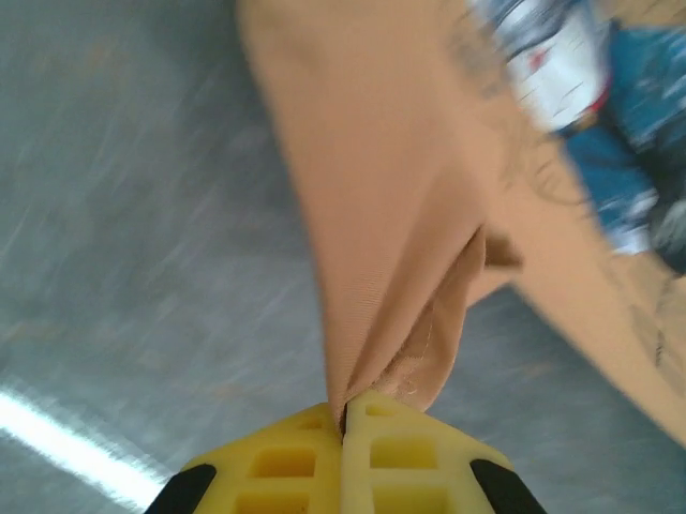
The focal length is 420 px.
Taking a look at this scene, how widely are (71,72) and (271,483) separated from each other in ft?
0.683

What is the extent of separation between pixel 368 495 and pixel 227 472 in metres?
0.021

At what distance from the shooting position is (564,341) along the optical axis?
37.1 centimetres

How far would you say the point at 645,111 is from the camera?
0.322 m

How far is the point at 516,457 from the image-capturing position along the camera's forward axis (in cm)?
36.3

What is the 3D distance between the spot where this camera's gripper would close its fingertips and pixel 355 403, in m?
0.010

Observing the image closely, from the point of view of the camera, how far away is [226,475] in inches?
2.40

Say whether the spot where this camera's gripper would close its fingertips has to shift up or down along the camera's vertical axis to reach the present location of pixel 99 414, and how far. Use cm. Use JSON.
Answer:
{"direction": "down", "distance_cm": 4.5}

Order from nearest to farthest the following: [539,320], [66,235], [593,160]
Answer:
[66,235]
[593,160]
[539,320]

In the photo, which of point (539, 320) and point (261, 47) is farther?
point (539, 320)

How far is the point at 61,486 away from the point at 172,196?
0.513 ft

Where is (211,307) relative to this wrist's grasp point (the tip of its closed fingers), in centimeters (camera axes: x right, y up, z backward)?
(-7.0, 0.7, -13.8)

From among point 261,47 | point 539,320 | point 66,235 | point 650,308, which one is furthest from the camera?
point 650,308

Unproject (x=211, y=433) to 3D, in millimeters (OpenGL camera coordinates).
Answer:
(-72, -100, -240)

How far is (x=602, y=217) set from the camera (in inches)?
13.36

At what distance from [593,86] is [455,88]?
11.9 cm

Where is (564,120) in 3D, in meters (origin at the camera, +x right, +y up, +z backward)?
(0.169, 0.103, -0.312)

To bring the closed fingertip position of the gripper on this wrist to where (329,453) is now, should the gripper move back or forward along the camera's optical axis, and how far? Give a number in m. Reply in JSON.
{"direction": "back", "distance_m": 0.026}

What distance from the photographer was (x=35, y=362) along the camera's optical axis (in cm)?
19.8

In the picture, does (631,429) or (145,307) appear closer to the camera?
(145,307)

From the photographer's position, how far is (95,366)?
21.0 centimetres

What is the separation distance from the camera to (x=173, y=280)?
8.69 inches

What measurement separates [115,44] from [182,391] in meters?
0.178

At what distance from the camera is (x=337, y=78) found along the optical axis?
0.764 ft

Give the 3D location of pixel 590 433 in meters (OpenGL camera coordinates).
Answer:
(0.247, -0.172, -0.409)

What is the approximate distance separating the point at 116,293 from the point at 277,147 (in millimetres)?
114

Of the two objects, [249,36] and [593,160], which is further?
[593,160]
